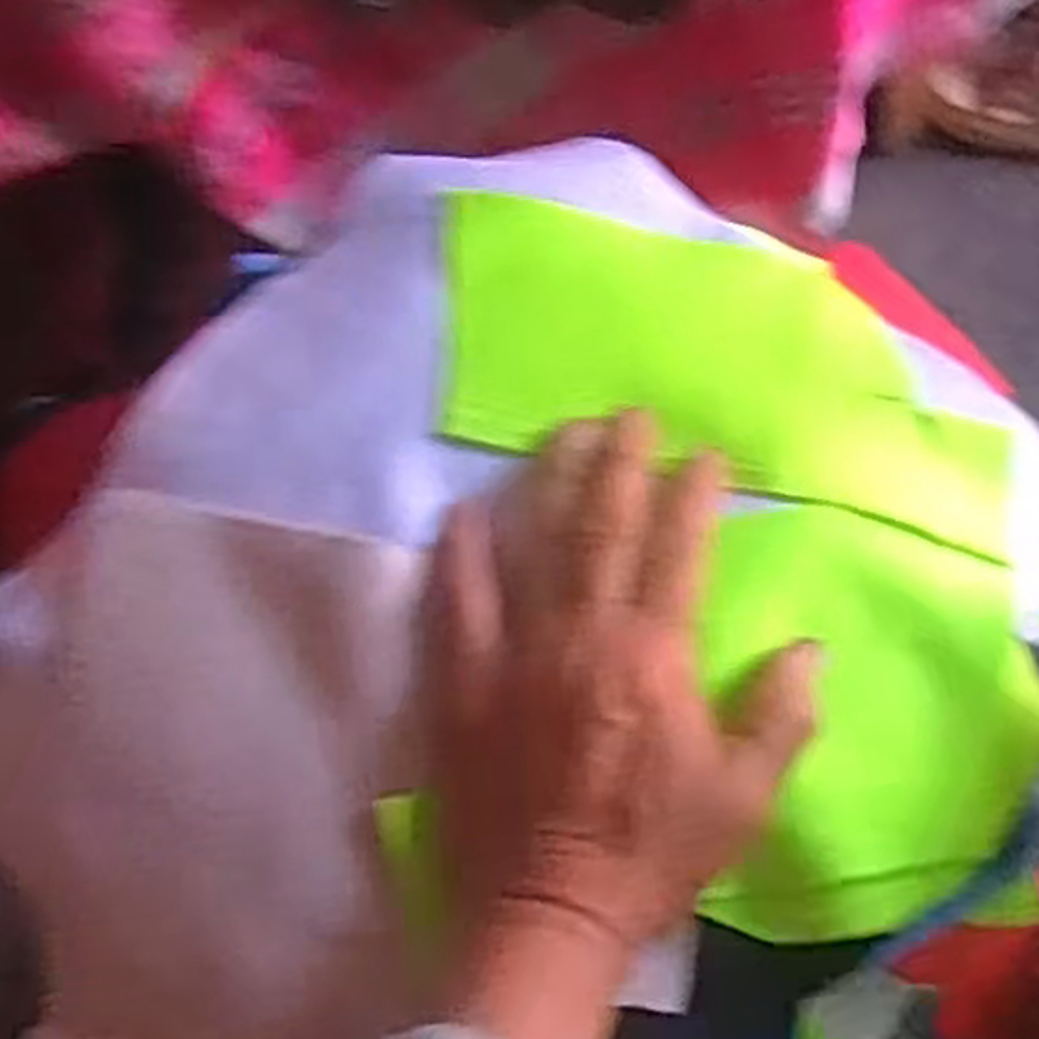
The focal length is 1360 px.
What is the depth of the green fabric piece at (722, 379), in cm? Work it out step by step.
Opposite edges: (444, 321), (1011, 451)
Physical span ≈ 19.7 cm
Span in the image = √((1011 - 444)² + (451 - 321)²) = 582 px
Depth = focal length × physical span / span in the image = 1360 × 19.7 / 582 = 46.0 cm
